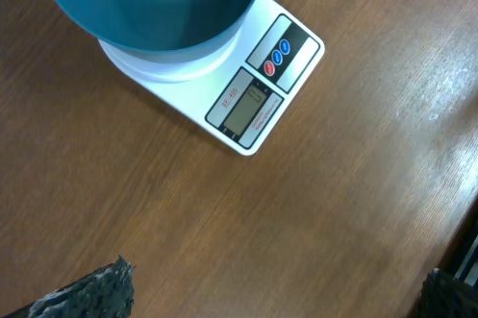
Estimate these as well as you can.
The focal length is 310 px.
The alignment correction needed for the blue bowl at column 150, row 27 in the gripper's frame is 124 millimeters to the left and 67 millimeters up.
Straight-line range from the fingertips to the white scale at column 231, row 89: 258 millimeters.
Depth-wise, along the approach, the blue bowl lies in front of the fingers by 252 millimeters.
